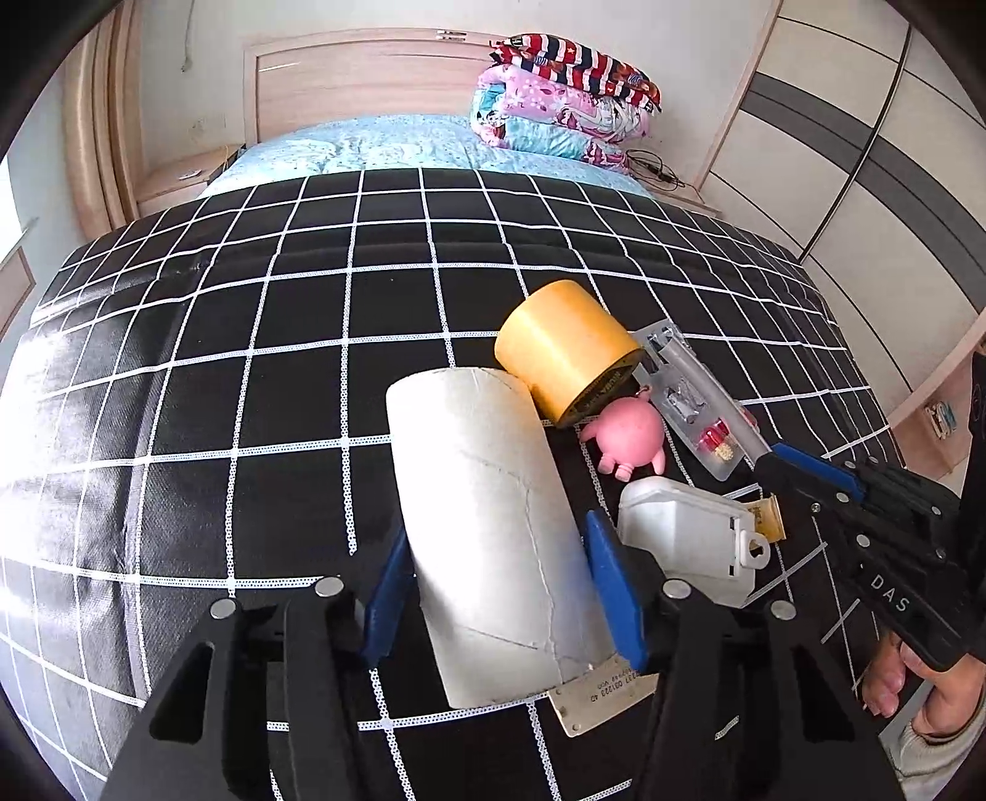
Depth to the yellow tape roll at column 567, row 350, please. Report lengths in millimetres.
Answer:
Approx. 129 millimetres.
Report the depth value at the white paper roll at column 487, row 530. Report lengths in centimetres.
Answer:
Approx. 9.4 centimetres.
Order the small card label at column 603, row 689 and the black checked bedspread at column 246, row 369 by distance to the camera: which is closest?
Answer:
The small card label.
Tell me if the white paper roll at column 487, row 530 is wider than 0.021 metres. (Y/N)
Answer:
Y.
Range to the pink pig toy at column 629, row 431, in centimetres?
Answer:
Approx. 14.2 centimetres.
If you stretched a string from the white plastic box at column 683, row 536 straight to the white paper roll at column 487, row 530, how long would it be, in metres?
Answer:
Approx. 0.074 metres.
